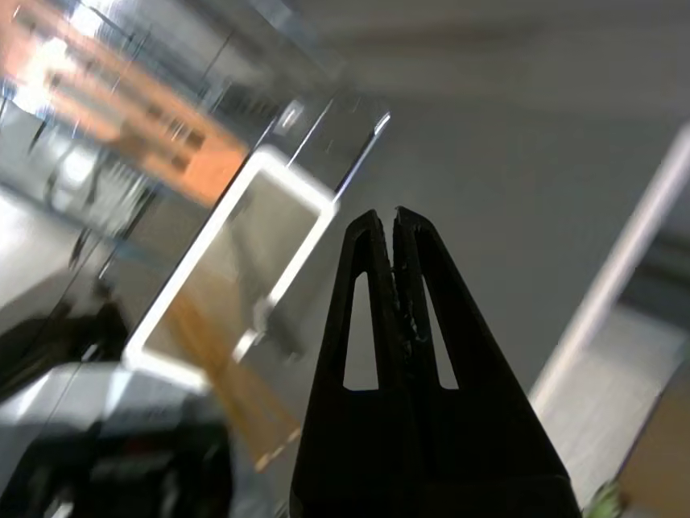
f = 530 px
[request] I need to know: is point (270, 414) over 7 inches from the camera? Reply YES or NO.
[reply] YES.
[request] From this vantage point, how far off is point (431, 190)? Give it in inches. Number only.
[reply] 14
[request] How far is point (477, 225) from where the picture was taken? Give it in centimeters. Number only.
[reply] 30
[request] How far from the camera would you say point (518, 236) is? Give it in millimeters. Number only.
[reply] 277
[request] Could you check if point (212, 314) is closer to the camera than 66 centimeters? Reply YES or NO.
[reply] YES.
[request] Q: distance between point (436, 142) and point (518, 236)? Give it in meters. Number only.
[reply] 0.11
